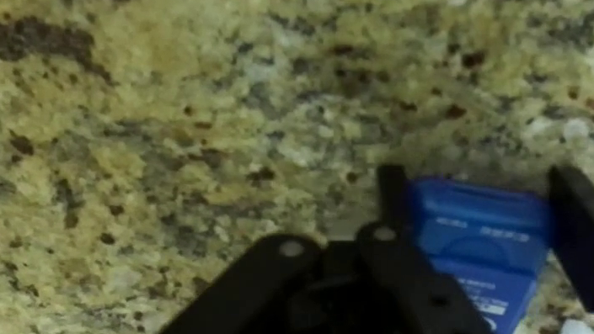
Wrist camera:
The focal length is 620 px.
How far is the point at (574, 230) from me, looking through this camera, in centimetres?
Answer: 14.8
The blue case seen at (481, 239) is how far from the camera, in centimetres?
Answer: 15.1
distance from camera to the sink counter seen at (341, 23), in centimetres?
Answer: 14.9
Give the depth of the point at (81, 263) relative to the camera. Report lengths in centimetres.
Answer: 20.8
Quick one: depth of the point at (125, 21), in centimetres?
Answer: 15.9
